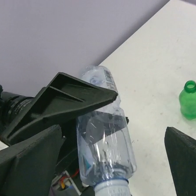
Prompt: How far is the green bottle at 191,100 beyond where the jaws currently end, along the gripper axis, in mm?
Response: 238 mm from the fingertips.

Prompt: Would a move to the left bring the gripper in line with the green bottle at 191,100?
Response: No.

